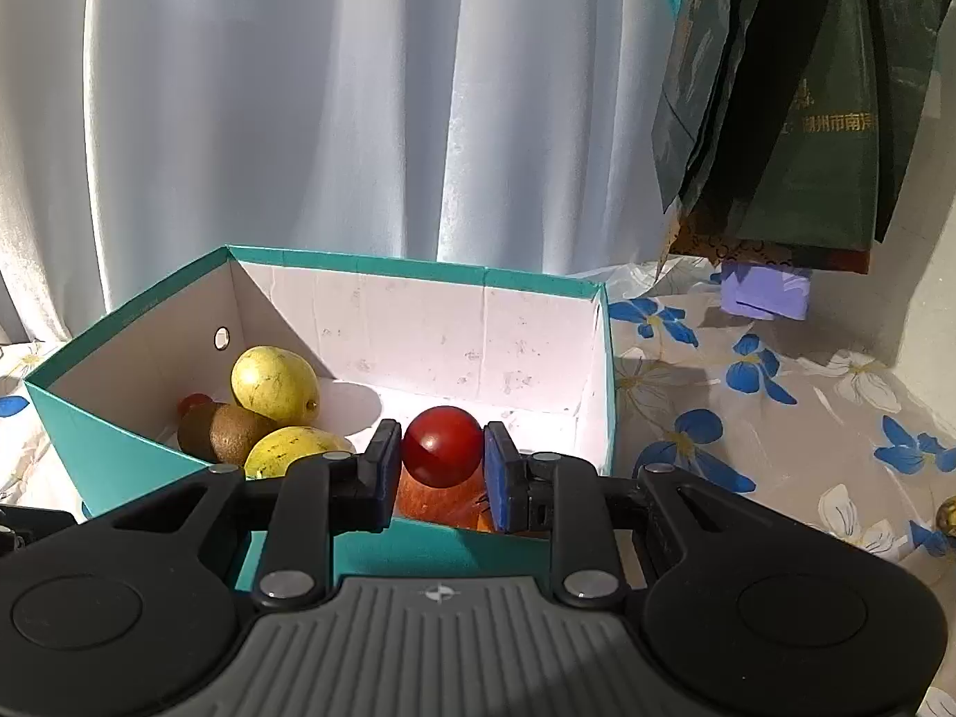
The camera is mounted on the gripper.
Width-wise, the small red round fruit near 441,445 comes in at 23 mm.
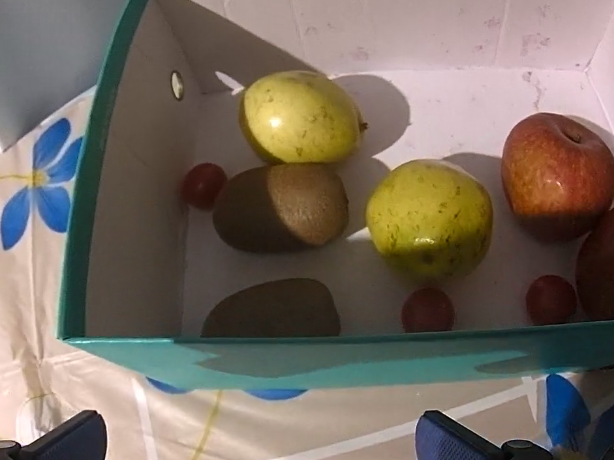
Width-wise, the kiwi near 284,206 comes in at 44 mm.
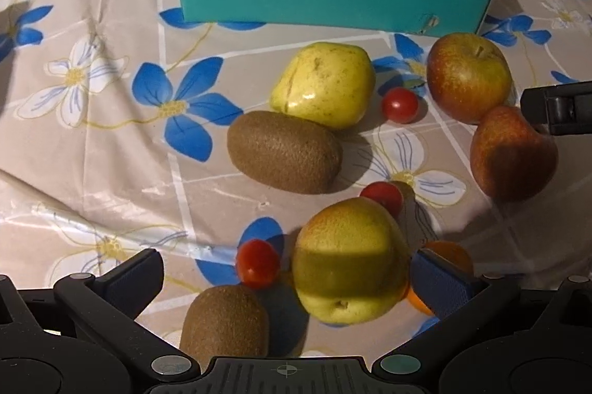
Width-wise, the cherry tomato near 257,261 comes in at 24 mm.
